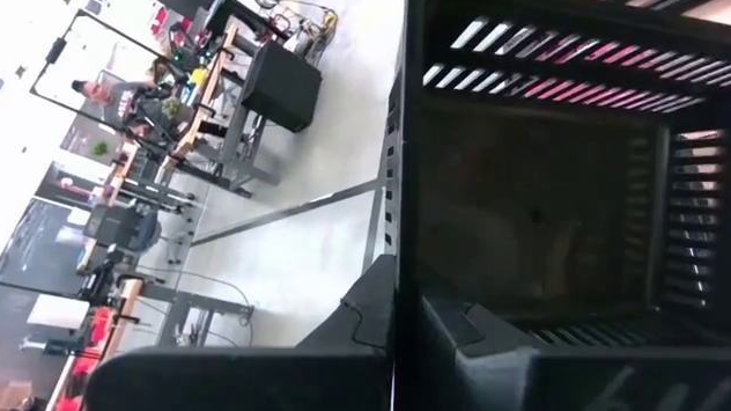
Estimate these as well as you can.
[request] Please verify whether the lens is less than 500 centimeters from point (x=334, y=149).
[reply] Yes
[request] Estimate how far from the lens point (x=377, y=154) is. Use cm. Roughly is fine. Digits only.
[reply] 241
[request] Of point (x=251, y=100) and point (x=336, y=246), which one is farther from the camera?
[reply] point (x=251, y=100)
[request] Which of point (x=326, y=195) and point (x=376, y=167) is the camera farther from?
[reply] point (x=326, y=195)
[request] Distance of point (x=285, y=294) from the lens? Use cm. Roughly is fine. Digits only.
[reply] 264
